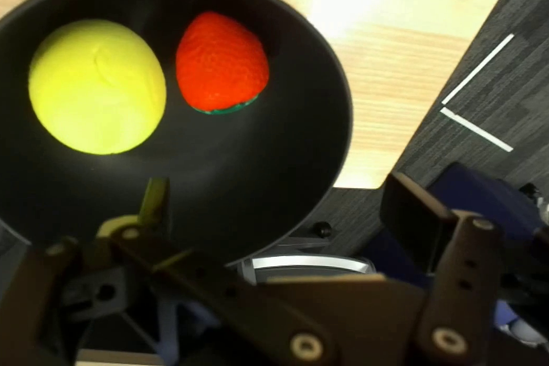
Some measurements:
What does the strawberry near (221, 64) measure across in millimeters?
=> ~42 millimeters
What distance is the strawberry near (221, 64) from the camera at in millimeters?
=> ~169 millimeters
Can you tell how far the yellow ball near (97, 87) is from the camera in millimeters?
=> ~145 millimeters
